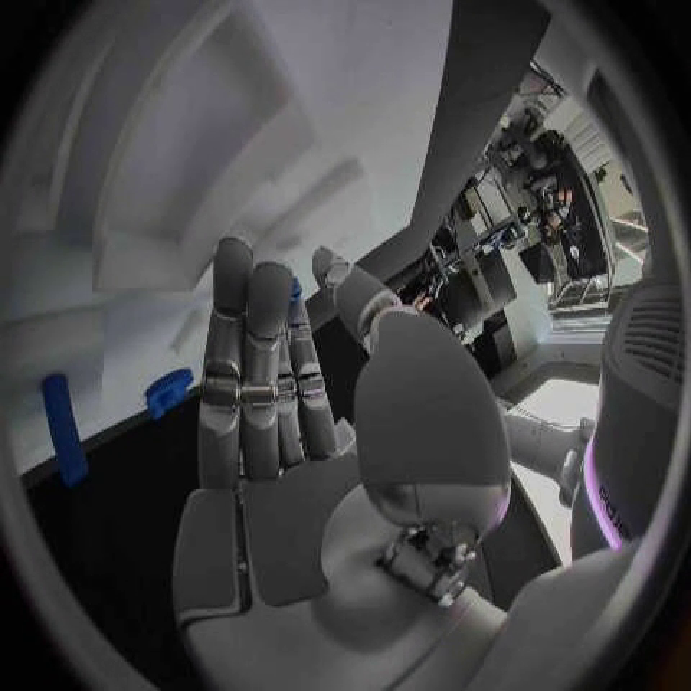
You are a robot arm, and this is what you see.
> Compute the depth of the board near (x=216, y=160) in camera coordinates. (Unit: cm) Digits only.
4
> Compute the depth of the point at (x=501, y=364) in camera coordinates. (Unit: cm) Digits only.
268
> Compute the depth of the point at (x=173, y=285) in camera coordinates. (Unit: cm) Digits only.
8
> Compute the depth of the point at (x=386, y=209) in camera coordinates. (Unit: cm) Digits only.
15
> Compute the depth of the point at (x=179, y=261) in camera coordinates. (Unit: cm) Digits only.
7
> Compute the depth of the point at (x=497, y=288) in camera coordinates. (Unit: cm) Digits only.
98
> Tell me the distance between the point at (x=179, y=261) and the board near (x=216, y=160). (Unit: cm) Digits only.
5
